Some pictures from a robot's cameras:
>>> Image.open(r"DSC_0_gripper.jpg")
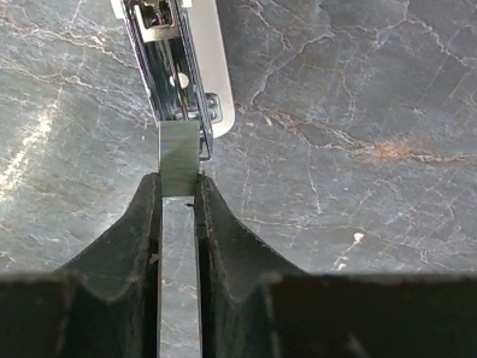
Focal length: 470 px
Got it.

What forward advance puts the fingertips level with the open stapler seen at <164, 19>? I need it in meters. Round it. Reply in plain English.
Along where the gripper points, the separation between its tips and the open stapler seen at <164, 19> is 0.02m.
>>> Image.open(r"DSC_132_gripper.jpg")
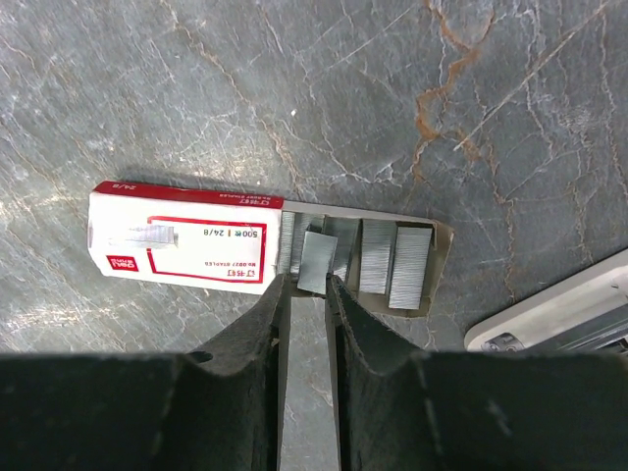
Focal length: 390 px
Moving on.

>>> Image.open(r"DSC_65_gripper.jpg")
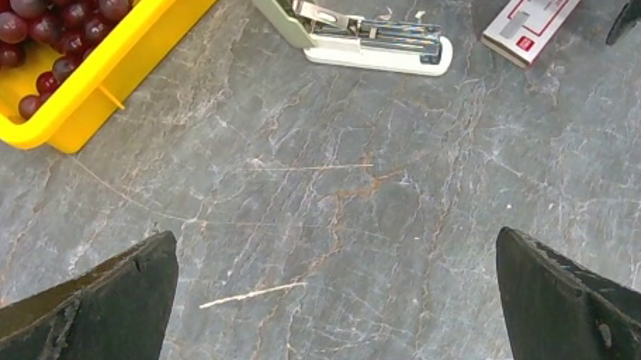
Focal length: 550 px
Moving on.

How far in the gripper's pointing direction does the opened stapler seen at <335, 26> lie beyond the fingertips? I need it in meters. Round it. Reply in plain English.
Along the gripper's pointing direction, the opened stapler seen at <335, 26> lies ahead of the fingertips by 0.23m.
